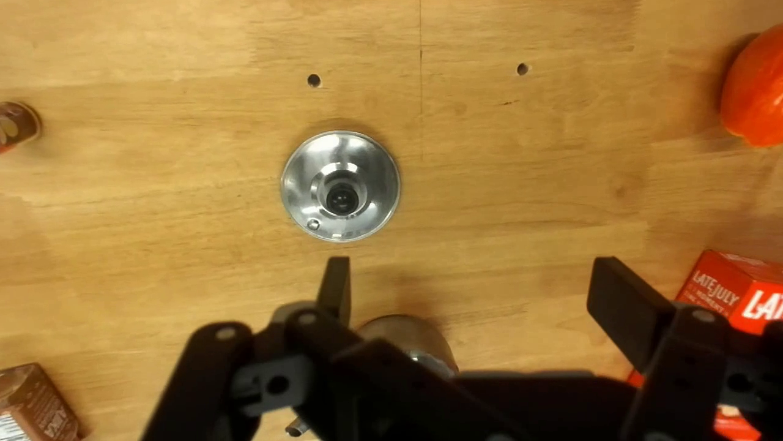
Looking at the picture, what's the actual width of the lid near (370, 177)? Report lengths in cm. Reply in plain English. I'd estimate 9.4 cm.
I'd like the distance from the camera to the lid near (370, 177). Report lengths in cm. Reply in plain English. I'd estimate 34.9 cm.
